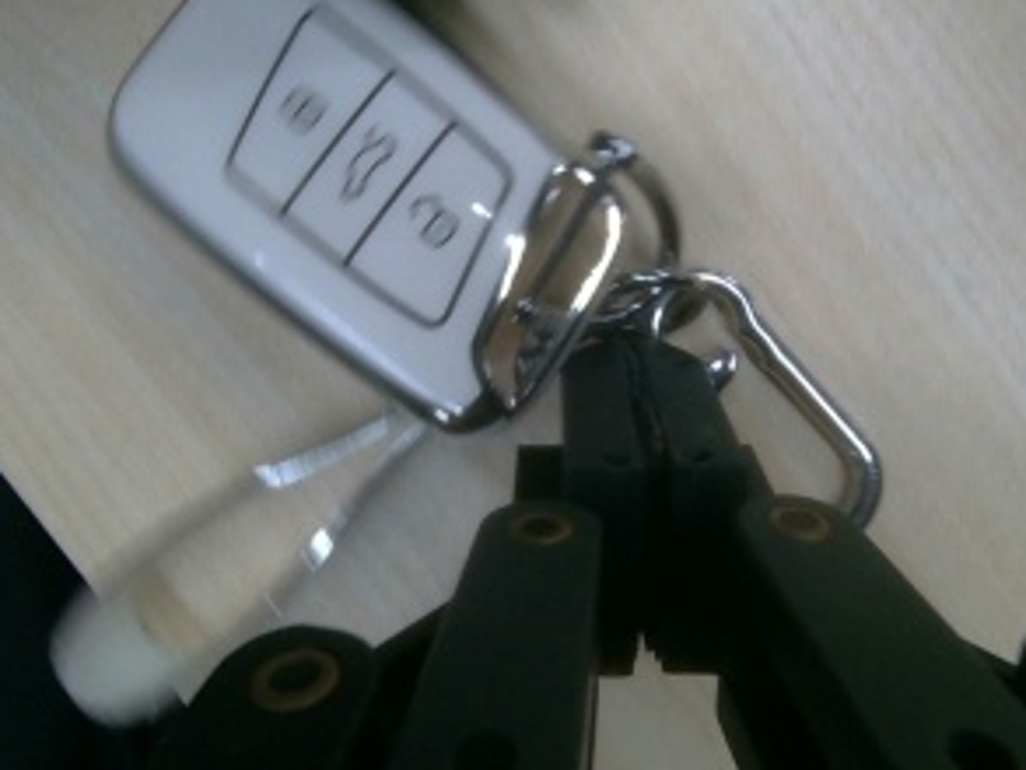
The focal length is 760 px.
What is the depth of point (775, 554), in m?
0.062
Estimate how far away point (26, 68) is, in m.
0.117
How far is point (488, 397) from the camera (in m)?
0.087
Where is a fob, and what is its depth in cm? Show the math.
Position in the image: (313, 131)
Edges: (283, 307), (454, 55)
Size in pixels = √((454 − 283)² + (307 − 55)²) = 305 px
True size ≈ 3.7 cm
Distance = focal length × true size ÷ size in pixels = 760 × 3.7 ÷ 305 = 9.2 cm
